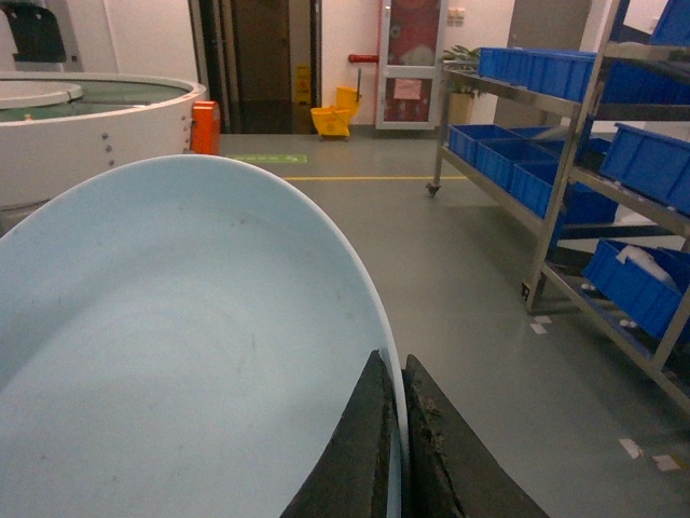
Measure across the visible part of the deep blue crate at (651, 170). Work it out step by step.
True size ~ 17.7 cm
Endpoints: (643, 193), (665, 136)
Size in the image = sqrt((665 - 643)**2 + (193 - 136)**2) = 61 px
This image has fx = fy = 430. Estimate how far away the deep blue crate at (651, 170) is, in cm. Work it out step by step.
Depth = focal length * true size / size in the image = 430 * 17.7 / 61 = 124.8 cm
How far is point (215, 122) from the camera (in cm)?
188.8
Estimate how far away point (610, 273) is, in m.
1.61
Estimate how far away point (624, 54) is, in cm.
136.6
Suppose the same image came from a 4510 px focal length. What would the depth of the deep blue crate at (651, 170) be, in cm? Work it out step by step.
Depth = focal length * true size / size in the image = 4510 * 17.7 / 61 = 1308.6 cm
